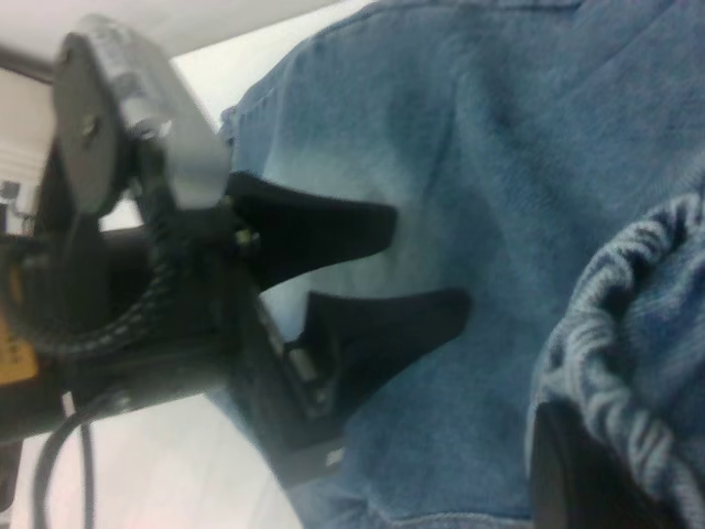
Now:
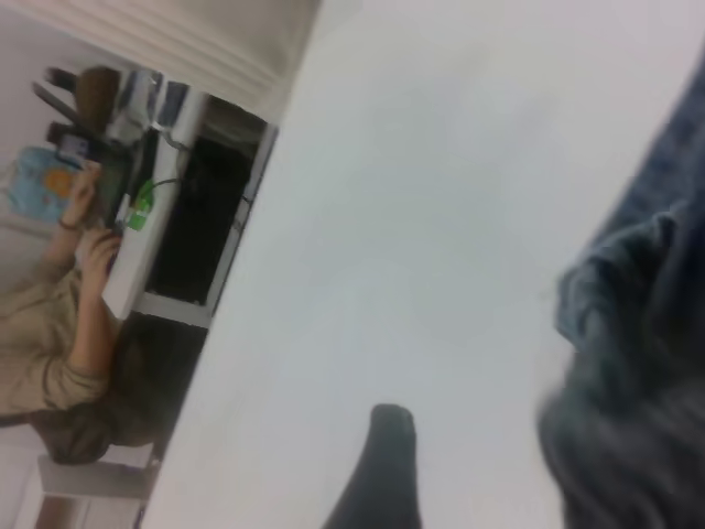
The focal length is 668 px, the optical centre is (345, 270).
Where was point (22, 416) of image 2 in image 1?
out of view
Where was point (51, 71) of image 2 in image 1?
out of view
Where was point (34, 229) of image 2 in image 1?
out of view
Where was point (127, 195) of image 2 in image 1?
out of view
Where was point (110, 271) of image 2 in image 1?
out of view
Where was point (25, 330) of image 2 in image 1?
out of view
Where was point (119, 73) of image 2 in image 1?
out of view
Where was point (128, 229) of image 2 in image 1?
out of view
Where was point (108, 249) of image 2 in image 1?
out of view
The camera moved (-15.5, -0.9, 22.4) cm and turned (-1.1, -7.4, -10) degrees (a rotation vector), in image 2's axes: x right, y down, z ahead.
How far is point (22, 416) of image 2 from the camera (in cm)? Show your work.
Match in image 1: out of view, so can't triangulate
Depth ~ 169.5 cm
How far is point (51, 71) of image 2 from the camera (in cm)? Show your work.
Match in image 1: out of view, so can't triangulate
Depth ~ 237.8 cm
